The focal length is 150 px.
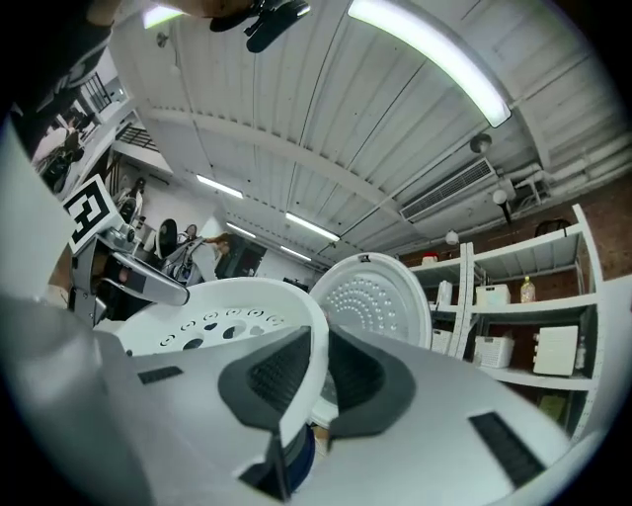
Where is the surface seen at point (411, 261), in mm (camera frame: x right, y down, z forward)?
(1620, 132, 2397)

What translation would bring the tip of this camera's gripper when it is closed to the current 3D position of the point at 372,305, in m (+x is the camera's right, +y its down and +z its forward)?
(0.085, 0.023, 0.099)

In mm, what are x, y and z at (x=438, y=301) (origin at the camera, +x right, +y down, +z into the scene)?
(1108, 445, 1135)

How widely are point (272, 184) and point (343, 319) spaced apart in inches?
119.71

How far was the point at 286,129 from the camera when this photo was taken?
1557 mm

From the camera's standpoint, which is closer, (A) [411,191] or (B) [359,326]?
(B) [359,326]

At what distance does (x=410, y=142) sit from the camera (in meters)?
1.20

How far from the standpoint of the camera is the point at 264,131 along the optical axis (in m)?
1.63

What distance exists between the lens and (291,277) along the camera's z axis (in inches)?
209.03

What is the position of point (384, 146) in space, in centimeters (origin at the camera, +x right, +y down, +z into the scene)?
(72.3, -118.9, 137.4)

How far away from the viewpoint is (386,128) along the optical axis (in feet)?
3.88

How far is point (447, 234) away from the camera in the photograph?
1251 millimetres

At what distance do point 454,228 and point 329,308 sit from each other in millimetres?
2248

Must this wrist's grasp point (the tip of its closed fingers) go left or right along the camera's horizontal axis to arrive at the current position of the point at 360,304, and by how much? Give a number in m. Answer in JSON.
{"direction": "right", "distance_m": 0.072}

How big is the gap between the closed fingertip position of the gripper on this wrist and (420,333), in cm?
11.8

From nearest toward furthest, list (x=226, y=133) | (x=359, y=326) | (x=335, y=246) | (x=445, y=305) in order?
1. (x=359, y=326)
2. (x=445, y=305)
3. (x=226, y=133)
4. (x=335, y=246)

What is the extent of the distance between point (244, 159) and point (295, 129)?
126.4cm

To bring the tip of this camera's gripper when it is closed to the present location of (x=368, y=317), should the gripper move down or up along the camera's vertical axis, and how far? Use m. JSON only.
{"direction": "down", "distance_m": 0.040}

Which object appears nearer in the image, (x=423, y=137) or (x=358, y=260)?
(x=358, y=260)

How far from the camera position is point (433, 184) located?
1.52m

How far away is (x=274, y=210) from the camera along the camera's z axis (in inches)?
145.57

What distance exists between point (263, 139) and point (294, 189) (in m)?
1.09

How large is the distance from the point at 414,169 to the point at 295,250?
418.8cm

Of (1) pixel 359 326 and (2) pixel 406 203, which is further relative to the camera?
(2) pixel 406 203

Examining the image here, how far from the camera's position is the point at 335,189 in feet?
7.56

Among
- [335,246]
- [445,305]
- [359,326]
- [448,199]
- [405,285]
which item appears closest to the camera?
[405,285]

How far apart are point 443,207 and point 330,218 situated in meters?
2.14
